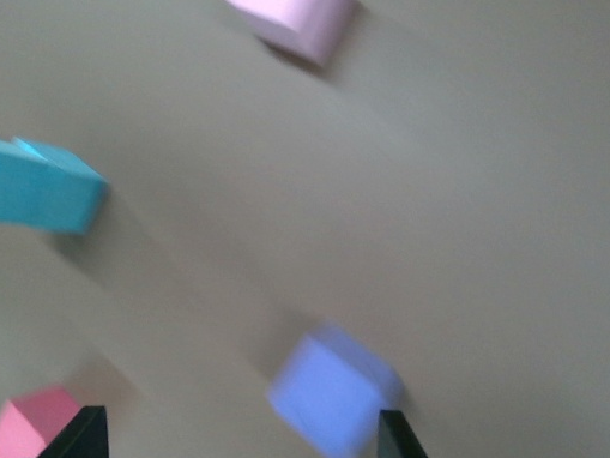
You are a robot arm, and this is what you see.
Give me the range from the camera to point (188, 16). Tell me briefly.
About 438 millimetres from the camera.

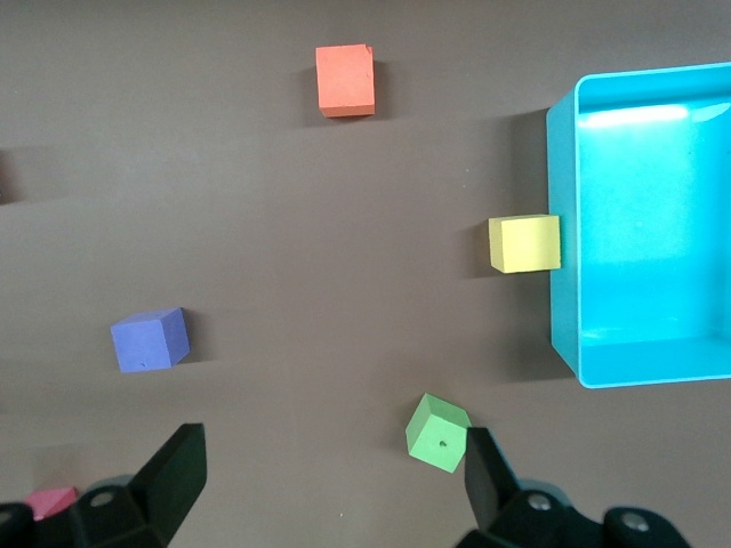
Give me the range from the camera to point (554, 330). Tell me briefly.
About 554 millimetres from the camera.

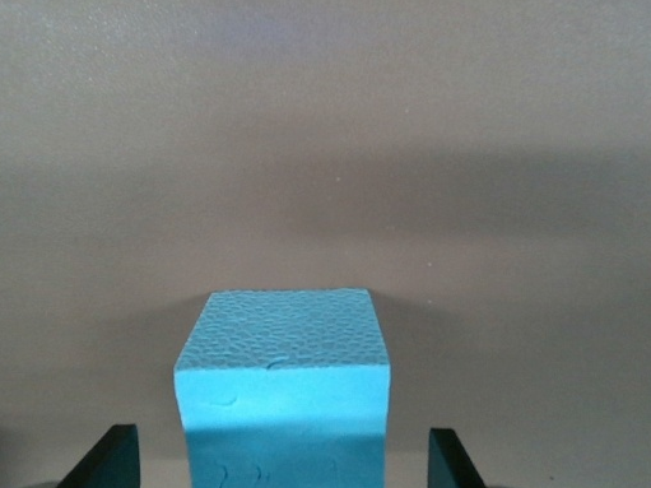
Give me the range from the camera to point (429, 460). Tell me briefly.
About 144 millimetres from the camera.

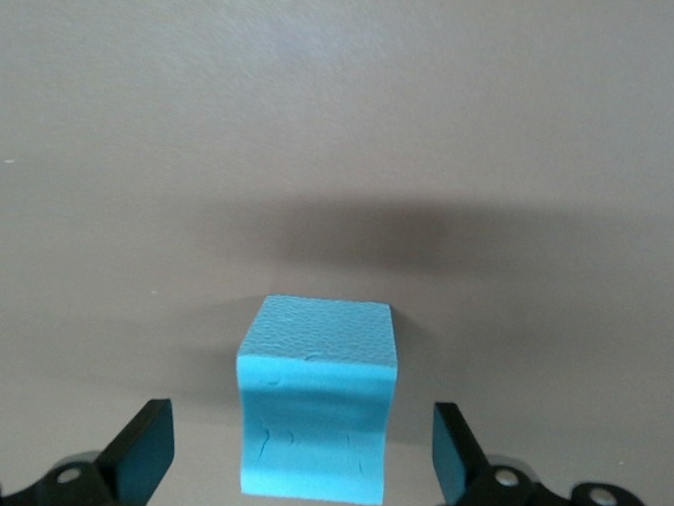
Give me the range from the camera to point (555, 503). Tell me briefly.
About 103 millimetres from the camera.

